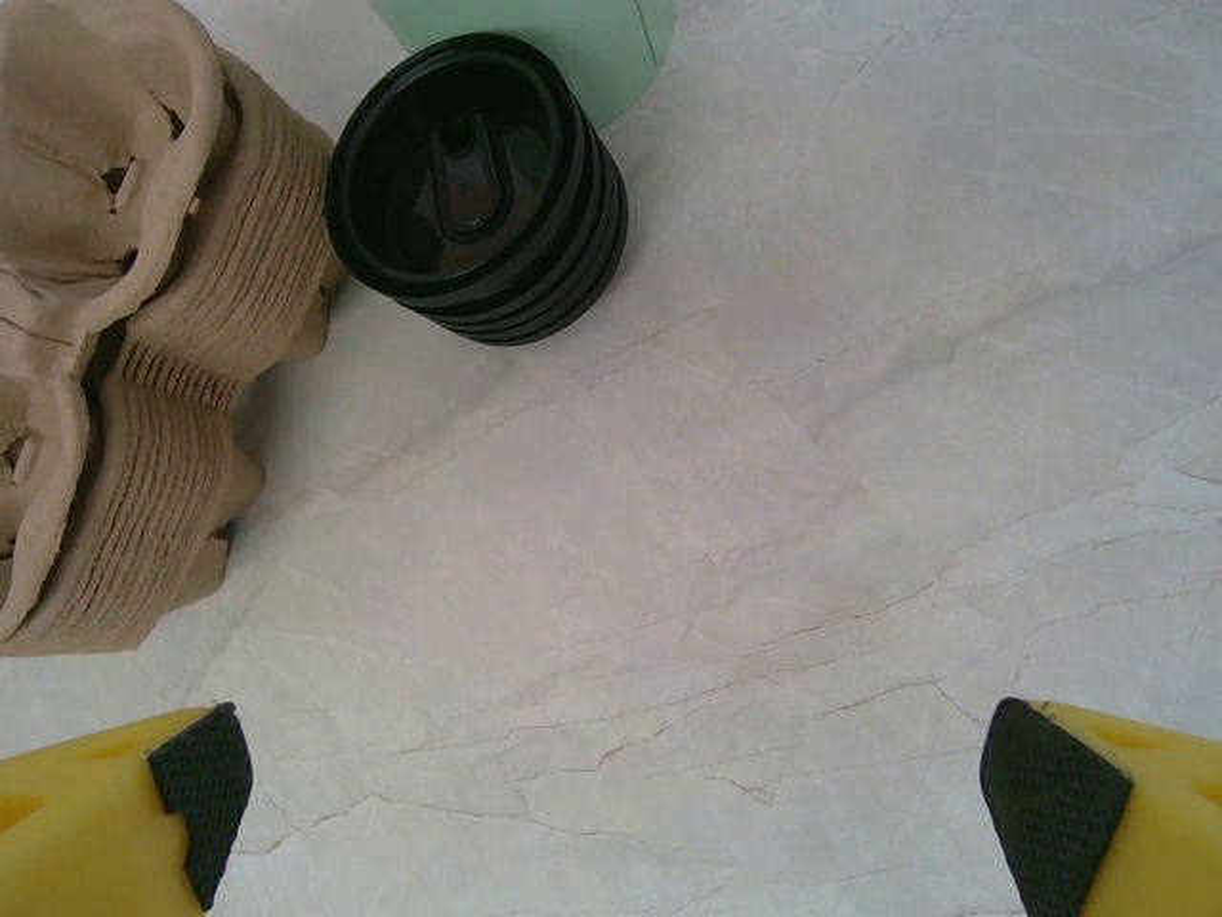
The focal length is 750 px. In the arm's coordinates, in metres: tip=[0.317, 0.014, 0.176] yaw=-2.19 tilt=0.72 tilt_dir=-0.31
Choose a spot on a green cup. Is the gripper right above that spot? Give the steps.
Green cup: pixel (608, 46)
Where the gripper would land: (742, 671)
Offset right in the image ≈ -0.033 m
Offset up in the image ≈ 0.218 m
Image right, in the arm's axes = (cos(yaw), sin(yaw)) = (cos(-2.19), sin(-2.19)) = (-0.580, -0.814)
Image up, in the arm's axes = (-sin(yaw), cos(yaw)) = (0.814, -0.580)
Move = offset right * image right + offset up * image up = -0.033 * (-0.580, -0.814) + 0.218 * (0.814, -0.580) = (0.197, -0.100) m
Target = tip + move = (0.317, 0.014) + (0.197, -0.100) = (0.514, -0.086) m
Length of the move = sqrt(0.197^2 + (-0.100)^2) = 0.221 m
Lined up (within 0.02 m)? 0.221 >= 0.02, so no
